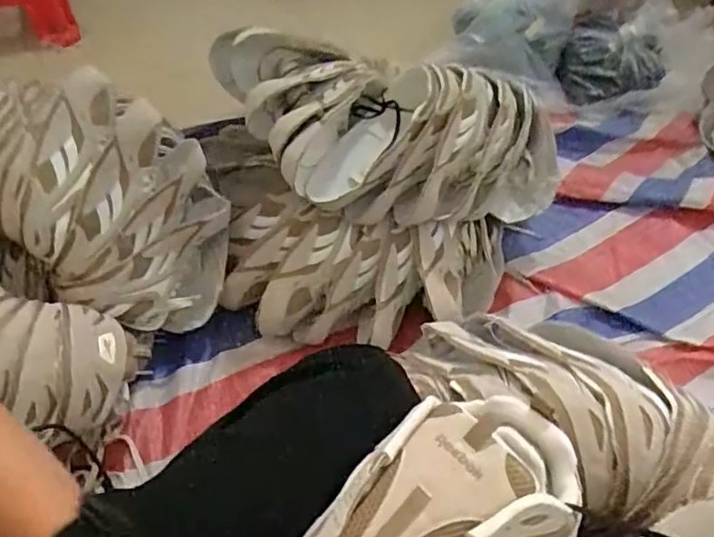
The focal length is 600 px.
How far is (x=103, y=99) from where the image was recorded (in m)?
0.797

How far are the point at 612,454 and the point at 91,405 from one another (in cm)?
52.8

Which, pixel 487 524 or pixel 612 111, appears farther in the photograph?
pixel 612 111

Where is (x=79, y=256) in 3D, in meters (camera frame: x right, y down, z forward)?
(-0.328, -0.014, 0.706)

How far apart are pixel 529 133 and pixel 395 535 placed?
0.679 meters

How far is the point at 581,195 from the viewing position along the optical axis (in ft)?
3.417

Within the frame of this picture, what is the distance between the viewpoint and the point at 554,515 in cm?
34.4

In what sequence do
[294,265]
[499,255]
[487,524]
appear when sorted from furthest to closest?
1. [499,255]
2. [294,265]
3. [487,524]

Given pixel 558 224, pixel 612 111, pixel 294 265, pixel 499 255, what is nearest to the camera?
pixel 294 265

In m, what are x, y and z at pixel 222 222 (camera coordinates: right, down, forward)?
(-0.183, -0.062, 0.812)

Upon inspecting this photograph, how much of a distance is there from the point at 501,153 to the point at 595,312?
11.26 inches

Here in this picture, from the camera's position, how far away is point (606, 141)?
117.7 centimetres

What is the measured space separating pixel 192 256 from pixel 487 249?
42.3cm

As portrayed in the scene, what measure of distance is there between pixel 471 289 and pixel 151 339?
0.455 metres

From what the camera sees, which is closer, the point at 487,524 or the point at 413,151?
the point at 487,524

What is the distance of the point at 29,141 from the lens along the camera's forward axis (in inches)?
28.80

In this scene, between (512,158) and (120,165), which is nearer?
(120,165)

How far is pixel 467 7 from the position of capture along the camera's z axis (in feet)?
4.474

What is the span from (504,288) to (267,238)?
36.3 cm

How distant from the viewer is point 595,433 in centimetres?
45.6

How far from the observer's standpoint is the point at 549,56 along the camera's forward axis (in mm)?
1272

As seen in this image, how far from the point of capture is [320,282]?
0.823 meters

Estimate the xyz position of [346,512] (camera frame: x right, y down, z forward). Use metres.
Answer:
(-0.006, 0.144, 0.353)
